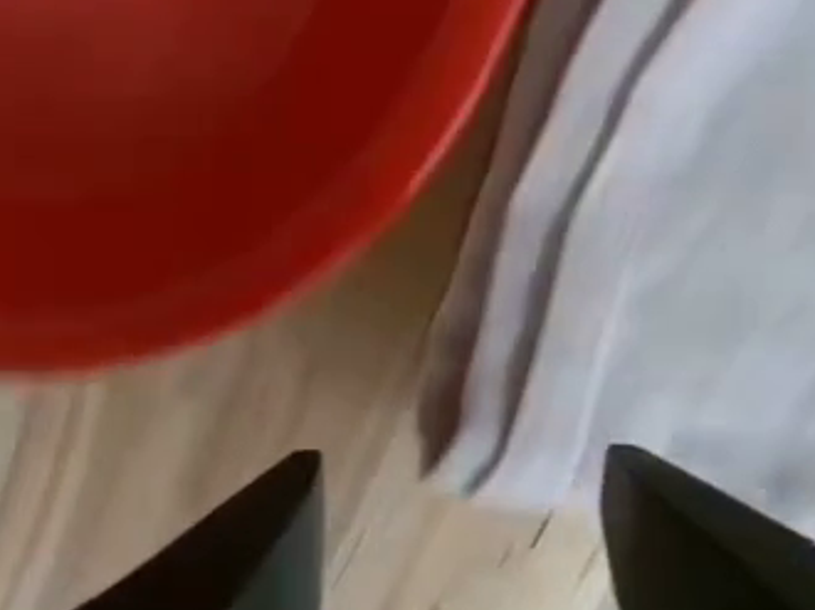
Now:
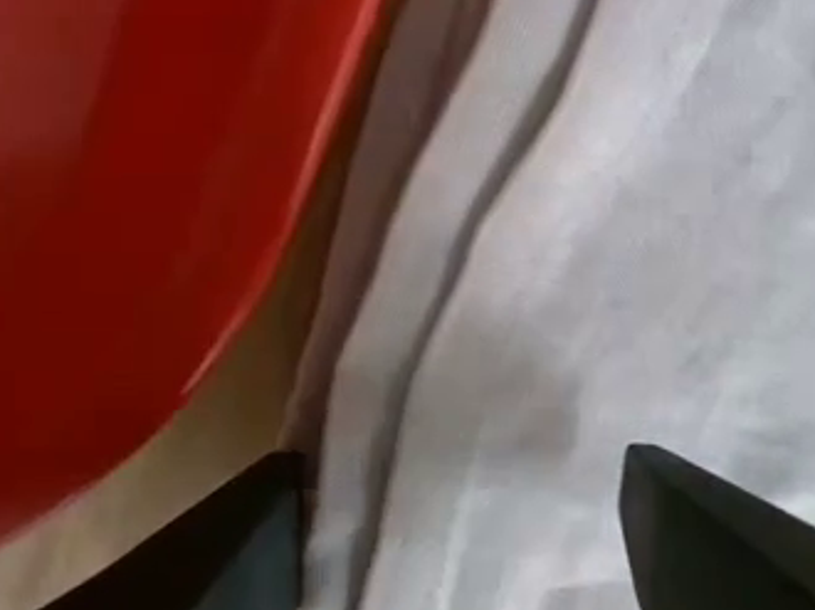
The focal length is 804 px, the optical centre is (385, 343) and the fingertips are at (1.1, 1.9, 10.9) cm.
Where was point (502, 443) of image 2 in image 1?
[641, 285]
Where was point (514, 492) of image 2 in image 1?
[650, 331]
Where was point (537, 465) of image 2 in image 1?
[670, 308]
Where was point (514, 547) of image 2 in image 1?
[648, 382]
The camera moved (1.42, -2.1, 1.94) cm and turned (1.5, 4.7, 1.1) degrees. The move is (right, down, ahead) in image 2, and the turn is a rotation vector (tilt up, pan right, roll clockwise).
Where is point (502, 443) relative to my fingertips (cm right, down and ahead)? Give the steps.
Match in image 1: (641, 285)
Lens distortion: small
Corrected for the turn = (641, 285) rotated by (-1.5, -4.7, -1.1) degrees = (569, 303)
Shift in y = 303 - 443 = -140 px
Pixels from centre = 303 - 343 = -40 px
Depth = (focal length · move down - pixels from centre · move ahead) / shift = (804 · (-2.1) - (-40) · 1.94) / (-140) = (-1688.4 - (-77.6)) / (-140) = -1610.8 / (-140) = 11.5 cm
Right of the camera = (x - centre x) · depth / focal length = (502 - 385) · 11.5 / 804 = 1.7 cm
Down from the camera = (y - centre y) · depth / focal length = (443 - 343) · 11.5 / 804 = 1.4 cm
From the fingertips = (right, down, depth) - fingertips = (1.7, 1.4, 11.5) - (1.1, 1.9, 10.9) = (0.6, -0.5, 0.6) cm
If I closed now, would that point be between the fingertips? maybe
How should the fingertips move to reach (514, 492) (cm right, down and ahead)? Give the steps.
Match in image 1: (650, 331)
Lens distortion: small
Corrected for the turn = (650, 331) rotated by (-1.5, -4.7, -1.1) degrees = (579, 348)
Shift in y = 348 - 492 = -144 px
Pixels from centre = 348 - 343 = 5 px
Depth = (focal length · move down - pixels from centre · move ahead) / shift = (804 · (-2.1) - 5 · 1.94) / (-144) = (-1688.4 - 9.7) / (-144) = -1698.1 / (-144) = 11.8 cm
Right of the camera = (x - centre x) · depth / focal length = (514 - 385) · 11.8 / 804 = 1.9 cm
Down from the camera = (y - centre y) · depth / focal length = (492 - 343) · 11.8 / 804 = 2.2 cm
From the fingertips = (right, down, depth) - fingertips = (1.9, 2.2, 11.8) - (1.1, 1.9, 10.9) = (0.8, 0.3, 0.9) cm
If I closed now, would that point be between the fingertips? maybe
